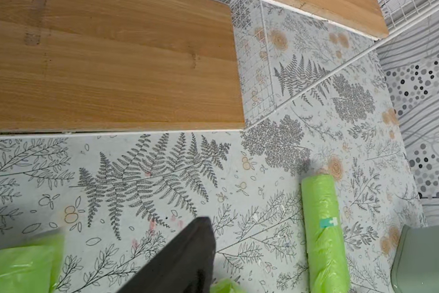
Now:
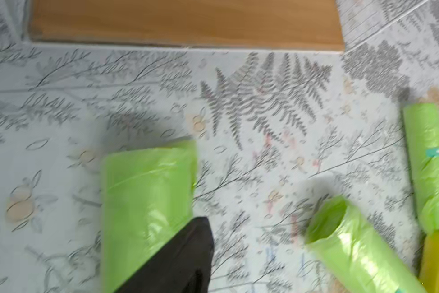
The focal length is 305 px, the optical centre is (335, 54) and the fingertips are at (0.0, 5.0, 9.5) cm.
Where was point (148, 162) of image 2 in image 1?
out of view
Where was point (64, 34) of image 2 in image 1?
out of view
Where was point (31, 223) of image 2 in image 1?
out of view
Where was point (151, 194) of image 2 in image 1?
out of view
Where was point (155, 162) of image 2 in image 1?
[6, 265]
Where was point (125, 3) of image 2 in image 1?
[1, 90]
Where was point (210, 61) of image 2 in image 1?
[94, 146]
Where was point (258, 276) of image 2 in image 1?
out of view
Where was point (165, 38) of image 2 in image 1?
[44, 125]
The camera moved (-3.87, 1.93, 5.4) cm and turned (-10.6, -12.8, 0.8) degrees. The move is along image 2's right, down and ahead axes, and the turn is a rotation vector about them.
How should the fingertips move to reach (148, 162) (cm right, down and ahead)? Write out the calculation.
Match in image 1: out of view, so can't triangulate
Depth by eye ≈ 20.5 cm
Right of the camera ≈ -12.6 cm
Down from the camera ≈ 6.8 cm
From the fingertips = (right, down, depth) - fingertips = (-12.6, 6.8, 20.5) - (0.0, 5.0, 9.5) = (-12.6, 1.8, 11.0) cm
If I closed now, would that point be between the fingertips? no
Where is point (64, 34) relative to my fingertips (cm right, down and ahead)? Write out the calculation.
Match in image 1: out of view, so can't triangulate
Depth by eye ≈ 22.8 cm
Right of the camera ≈ -20.4 cm
Down from the camera ≈ -1.4 cm
From the fingertips = (right, down, depth) - fingertips = (-20.4, -1.4, 22.8) - (0.0, 5.0, 9.5) = (-20.4, -6.4, 13.3) cm
If I closed now, would that point be between the fingertips? no
